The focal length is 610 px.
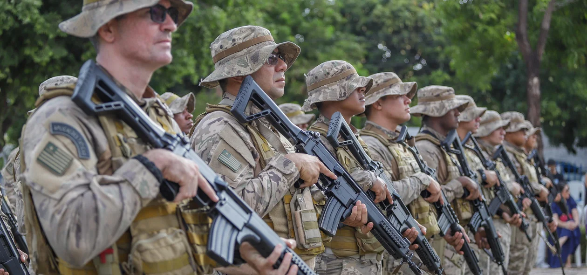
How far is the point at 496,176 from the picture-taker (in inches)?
315

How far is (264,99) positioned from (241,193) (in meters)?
0.67

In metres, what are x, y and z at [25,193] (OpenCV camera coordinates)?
(-1.12, 0.24, 2.56)

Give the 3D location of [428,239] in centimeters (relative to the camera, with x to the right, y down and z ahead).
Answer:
(137, 103, 620)

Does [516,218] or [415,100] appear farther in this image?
[415,100]

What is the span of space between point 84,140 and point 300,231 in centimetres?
169

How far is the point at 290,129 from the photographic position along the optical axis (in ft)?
12.9

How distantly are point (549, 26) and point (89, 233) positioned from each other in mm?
16119

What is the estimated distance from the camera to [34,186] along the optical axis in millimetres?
2326

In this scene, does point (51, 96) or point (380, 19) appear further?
point (380, 19)

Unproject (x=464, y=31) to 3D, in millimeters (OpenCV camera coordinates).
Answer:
(4717, -2907, 16812)

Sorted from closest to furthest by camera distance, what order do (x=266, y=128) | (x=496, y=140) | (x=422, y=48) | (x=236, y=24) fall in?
(x=266, y=128) → (x=496, y=140) → (x=236, y=24) → (x=422, y=48)

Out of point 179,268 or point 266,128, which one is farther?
point 266,128

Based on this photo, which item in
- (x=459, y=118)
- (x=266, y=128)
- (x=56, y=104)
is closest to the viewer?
(x=56, y=104)

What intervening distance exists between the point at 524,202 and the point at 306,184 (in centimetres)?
718

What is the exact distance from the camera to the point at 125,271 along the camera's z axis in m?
2.59

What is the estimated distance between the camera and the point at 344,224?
467 cm

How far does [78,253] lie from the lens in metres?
2.33

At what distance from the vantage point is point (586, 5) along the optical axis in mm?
15281

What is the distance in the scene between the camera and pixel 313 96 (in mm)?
5336

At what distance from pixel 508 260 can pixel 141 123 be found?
863cm

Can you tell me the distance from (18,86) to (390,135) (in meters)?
9.36

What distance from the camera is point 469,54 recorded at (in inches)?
678
